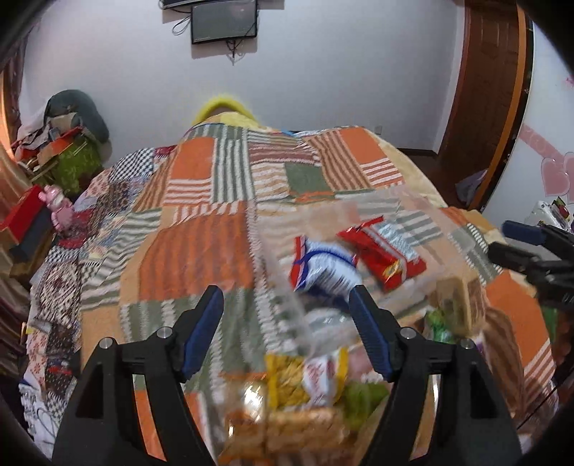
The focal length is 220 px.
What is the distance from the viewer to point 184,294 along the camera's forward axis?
24.7 cm

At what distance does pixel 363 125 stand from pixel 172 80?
58.56 inches

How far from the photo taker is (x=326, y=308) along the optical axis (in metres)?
0.25

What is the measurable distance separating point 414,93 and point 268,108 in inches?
51.63

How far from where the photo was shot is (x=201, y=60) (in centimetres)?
97.4

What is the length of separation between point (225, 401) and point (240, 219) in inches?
10.46

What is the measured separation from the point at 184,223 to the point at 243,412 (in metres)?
0.31

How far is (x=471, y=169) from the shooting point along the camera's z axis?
1452mm

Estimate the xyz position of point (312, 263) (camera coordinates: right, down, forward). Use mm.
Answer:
(25, 32, 221)

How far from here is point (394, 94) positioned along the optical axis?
1420mm

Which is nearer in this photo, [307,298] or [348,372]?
[348,372]

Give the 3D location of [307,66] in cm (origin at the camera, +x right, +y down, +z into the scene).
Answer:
(13.4, -111.1, 117.0)

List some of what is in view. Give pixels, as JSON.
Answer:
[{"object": "wooden door", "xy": [492, 82]}]

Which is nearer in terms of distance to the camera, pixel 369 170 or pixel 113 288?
pixel 113 288

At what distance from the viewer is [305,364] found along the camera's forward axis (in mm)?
185

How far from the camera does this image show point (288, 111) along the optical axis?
1.40m

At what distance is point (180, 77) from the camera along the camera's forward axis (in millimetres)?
1012
